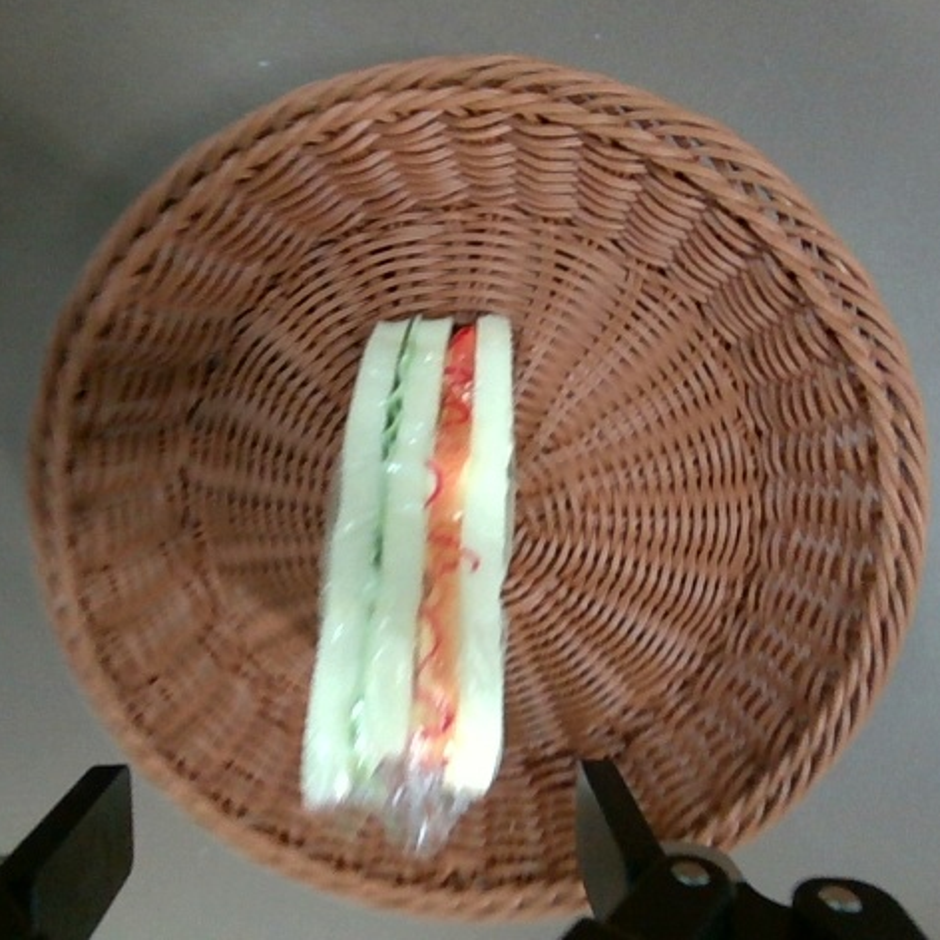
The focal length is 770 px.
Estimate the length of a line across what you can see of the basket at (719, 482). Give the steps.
Physical size: about 29.0 cm
Edges: (66, 650), (888, 317)
Size in pixels = sqrt((888 - 66)^2 + (650 - 317)^2) = 887 px
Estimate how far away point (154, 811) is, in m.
0.344
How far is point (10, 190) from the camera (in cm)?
28.4
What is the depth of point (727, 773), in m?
0.278
